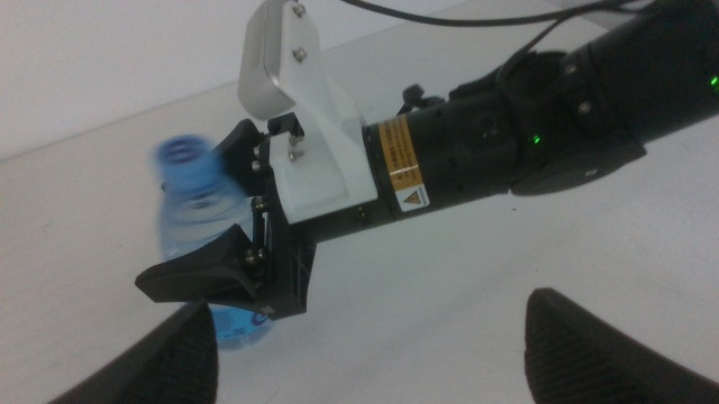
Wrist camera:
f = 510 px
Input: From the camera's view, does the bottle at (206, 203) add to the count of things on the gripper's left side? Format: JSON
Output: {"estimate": "yes"}
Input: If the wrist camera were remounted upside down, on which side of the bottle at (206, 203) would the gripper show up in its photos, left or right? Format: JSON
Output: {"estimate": "left"}
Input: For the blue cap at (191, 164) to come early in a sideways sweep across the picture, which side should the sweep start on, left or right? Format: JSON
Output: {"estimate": "left"}
